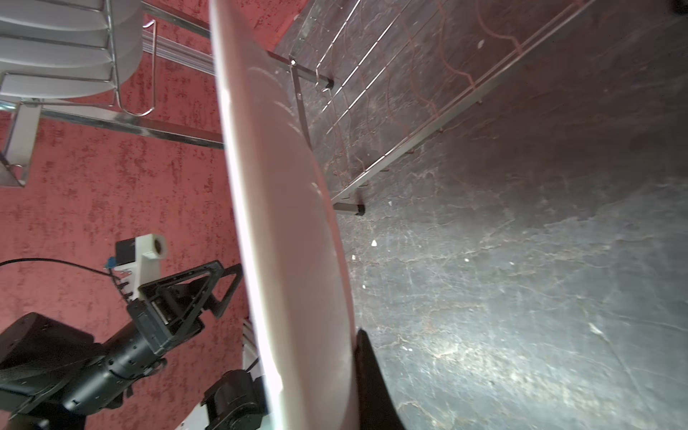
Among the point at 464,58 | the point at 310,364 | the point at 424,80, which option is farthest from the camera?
the point at 424,80

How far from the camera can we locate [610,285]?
0.169 metres

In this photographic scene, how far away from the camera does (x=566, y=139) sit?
7.43 inches

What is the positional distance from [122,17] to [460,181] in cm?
30.0

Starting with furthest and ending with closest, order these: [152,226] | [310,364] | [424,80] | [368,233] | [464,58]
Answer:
[152,226] > [368,233] > [424,80] > [464,58] > [310,364]

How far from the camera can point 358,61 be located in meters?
0.381

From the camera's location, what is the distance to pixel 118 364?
270mm

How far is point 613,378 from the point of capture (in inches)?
6.54

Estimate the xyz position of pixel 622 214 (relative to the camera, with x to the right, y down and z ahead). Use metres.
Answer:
(0.194, 0.003, 0.165)

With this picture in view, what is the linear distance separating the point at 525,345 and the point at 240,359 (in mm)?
786

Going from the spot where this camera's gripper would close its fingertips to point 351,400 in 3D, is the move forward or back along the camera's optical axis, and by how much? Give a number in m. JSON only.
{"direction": "back", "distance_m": 0.029}

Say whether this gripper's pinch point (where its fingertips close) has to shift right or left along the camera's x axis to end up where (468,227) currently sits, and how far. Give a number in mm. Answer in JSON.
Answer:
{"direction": "right", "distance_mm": 130}

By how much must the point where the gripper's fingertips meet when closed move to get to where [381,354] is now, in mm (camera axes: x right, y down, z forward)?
(56, 130, 231)

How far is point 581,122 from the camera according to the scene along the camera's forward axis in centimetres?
18.2

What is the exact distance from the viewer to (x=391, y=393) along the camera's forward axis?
1.018 ft

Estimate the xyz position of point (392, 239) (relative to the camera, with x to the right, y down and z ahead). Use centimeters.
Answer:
(6.9, 3.5, 31.8)

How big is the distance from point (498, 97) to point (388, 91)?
0.144 metres

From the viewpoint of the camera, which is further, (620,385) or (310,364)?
(620,385)

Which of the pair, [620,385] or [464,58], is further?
[464,58]

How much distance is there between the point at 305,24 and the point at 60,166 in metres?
0.615

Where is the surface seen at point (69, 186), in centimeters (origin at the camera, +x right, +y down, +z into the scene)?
(-60.6, -5.1, 54.0)

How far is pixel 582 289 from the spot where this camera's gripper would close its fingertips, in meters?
0.199

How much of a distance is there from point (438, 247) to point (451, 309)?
0.203ft

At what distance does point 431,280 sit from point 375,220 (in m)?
0.107

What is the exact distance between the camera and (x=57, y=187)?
1.734 ft

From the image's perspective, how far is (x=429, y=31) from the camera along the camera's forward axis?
0.285 meters

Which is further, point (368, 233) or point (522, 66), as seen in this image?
point (368, 233)
